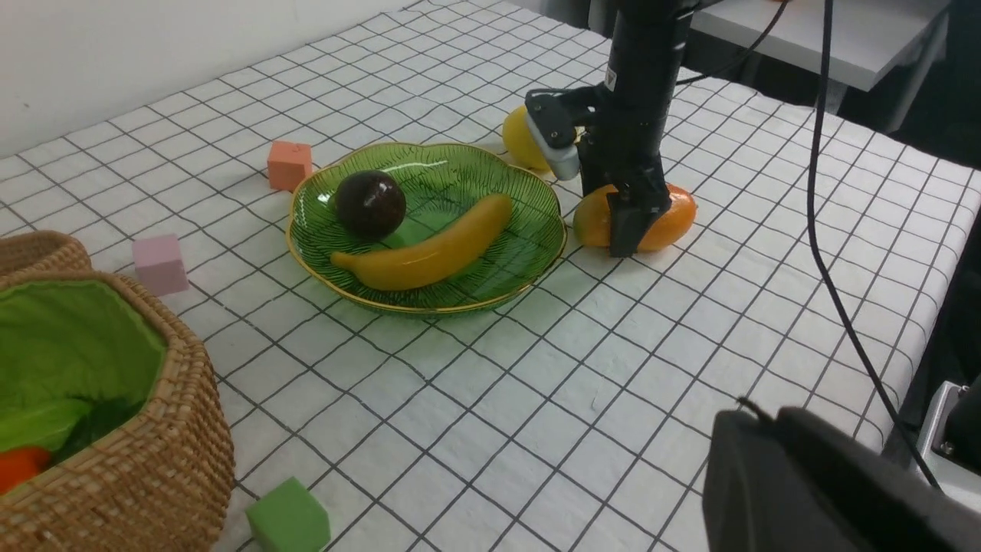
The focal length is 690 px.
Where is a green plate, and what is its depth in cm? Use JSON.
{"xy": [444, 173], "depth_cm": 71.8}
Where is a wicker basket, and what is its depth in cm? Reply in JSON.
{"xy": [134, 495], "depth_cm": 34.2}
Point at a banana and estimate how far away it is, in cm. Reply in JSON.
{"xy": [403, 269], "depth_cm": 56.9}
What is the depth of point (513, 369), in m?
0.56
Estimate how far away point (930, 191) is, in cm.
81.8
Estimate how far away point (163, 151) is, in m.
0.76
